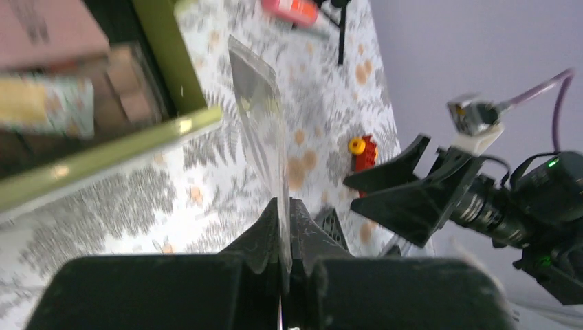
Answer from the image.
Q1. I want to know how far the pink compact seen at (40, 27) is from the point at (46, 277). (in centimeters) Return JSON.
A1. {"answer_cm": 17.2}

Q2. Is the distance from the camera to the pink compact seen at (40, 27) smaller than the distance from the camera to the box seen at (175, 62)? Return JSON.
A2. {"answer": true}

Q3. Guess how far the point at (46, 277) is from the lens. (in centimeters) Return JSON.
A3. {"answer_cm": 21.3}

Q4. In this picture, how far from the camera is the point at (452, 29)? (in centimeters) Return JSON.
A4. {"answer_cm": 60.5}

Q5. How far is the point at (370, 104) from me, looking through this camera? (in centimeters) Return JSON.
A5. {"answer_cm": 59.8}

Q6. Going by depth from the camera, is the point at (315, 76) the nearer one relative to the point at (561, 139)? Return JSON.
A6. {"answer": true}

